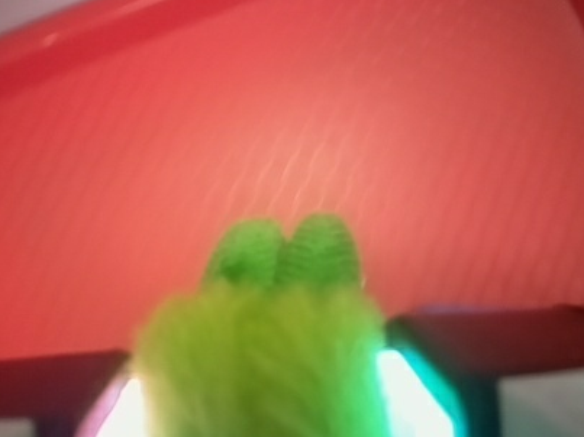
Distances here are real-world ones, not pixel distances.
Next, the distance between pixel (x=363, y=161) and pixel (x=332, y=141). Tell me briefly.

I get 1.5 centimeters.

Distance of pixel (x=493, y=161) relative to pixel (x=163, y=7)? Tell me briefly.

About 14.7 centimeters.

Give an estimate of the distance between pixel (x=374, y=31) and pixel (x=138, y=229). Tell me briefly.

About 12.5 centimeters apart.

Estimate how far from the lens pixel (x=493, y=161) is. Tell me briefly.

I'd estimate 19.5 centimeters.

